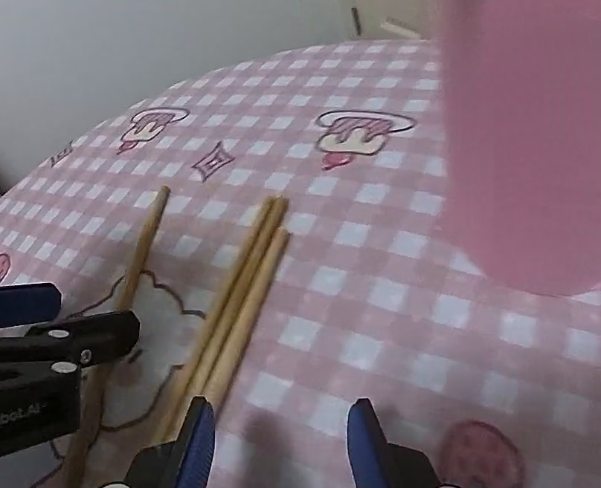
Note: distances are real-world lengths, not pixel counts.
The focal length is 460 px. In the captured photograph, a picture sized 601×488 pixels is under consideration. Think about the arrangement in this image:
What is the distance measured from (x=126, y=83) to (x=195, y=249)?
1422 millimetres

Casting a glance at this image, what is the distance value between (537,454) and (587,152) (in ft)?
0.282

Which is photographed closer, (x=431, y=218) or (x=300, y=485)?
(x=300, y=485)

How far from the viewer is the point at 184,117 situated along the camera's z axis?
29.6 cm

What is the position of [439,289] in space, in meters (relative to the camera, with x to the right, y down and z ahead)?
(0.050, 0.015, 0.160)

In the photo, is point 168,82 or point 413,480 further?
point 168,82

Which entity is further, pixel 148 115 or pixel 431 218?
pixel 148 115

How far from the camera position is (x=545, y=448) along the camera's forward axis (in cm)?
11.3

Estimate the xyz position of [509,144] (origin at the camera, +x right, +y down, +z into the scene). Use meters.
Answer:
(0.057, -0.028, 0.115)

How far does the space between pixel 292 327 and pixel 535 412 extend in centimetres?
8.9

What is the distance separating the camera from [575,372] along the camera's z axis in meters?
0.125

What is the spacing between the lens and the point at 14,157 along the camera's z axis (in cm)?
133.2

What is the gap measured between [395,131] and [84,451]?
0.203 meters

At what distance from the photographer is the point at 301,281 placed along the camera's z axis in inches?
6.98

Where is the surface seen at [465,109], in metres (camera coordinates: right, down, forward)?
(0.047, -0.039, 0.123)

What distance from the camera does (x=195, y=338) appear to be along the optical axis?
16.9 cm

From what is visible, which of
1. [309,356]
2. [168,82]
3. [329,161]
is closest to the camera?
[309,356]

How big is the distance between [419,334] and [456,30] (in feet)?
0.316

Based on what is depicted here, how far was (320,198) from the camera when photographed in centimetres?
20.6

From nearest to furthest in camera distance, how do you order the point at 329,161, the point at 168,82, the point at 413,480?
1. the point at 413,480
2. the point at 329,161
3. the point at 168,82

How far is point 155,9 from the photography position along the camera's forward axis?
129.9cm

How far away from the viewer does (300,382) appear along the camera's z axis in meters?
0.148

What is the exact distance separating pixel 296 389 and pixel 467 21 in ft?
0.399
